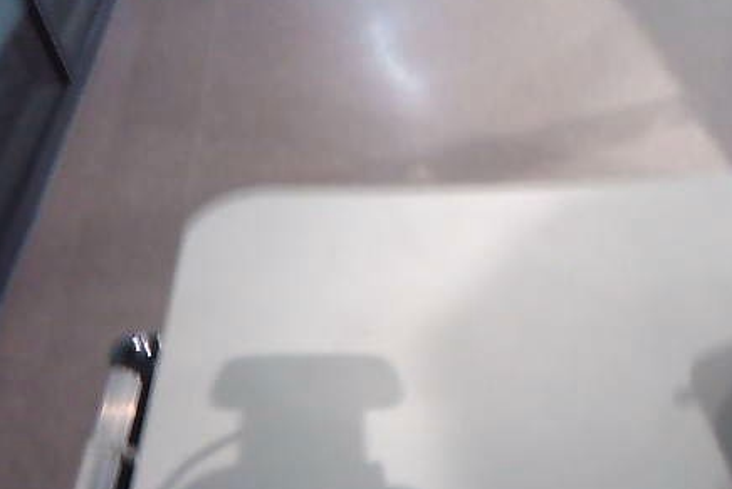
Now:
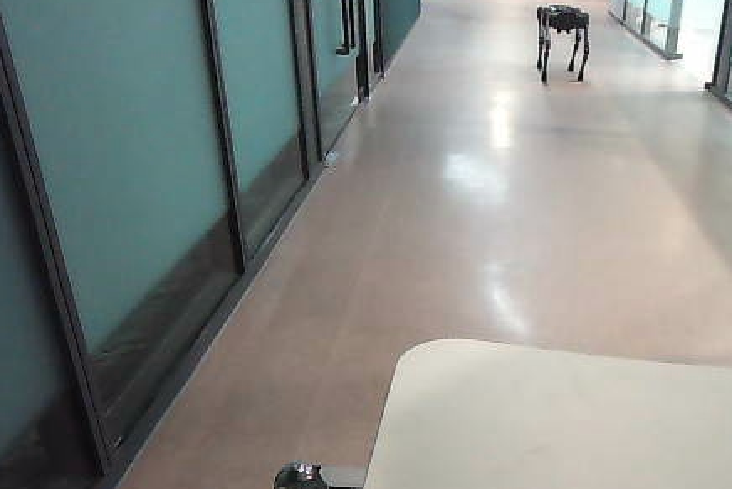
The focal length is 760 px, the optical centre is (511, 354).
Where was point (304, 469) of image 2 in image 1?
[141, 345]
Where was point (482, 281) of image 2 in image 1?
[349, 54]
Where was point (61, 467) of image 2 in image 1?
out of view
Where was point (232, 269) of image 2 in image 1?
[55, 79]
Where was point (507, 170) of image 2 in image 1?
out of view
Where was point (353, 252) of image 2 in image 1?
[195, 37]
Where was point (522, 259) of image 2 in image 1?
[392, 22]
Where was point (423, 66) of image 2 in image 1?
out of view
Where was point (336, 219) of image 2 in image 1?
out of view
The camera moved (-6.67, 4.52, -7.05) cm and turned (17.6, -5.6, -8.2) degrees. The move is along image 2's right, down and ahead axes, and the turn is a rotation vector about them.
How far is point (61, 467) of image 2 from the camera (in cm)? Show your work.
Same point in image 1: out of view, so can't triangulate
Depth by eye ≈ 135.8 cm
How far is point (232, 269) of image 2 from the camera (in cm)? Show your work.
Same point in image 1: (55, 79)
Lens distortion: small
Corrected for the turn = (55, 79) rotated by (-17.6, 5.6, 8.2) degrees = (200, 281)
Shift in x = 200 − 232 = -32 px
Pixels from centre = 200 − 511 = -311 px
Depth = (focal length × move right − pixels from centre × move ahead) / shift = (760 × (-6.67) − (-311) × (-7.05)) / (-32) = (-5069.2 − 2192.55) / (-32) = -7261.75 / (-32) = 226.9 cm
